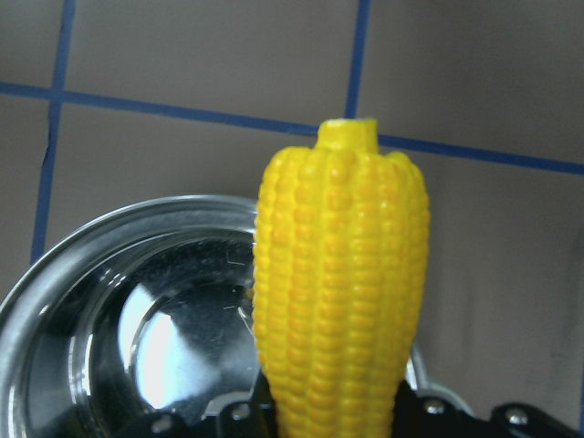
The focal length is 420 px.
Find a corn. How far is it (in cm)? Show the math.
Pixel: (342, 292)
Edge pixels: (254, 277), (424, 281)
Span in pixels = √((424 - 254)² + (281 - 277)²) = 170 px
True span ≈ 5.1 cm
Distance = focal length × true span / span in pixels = 420 × 5.1 / 170 = 12.6 cm
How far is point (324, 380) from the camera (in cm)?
12.0
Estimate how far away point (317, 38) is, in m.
0.36
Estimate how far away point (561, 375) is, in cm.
37.7
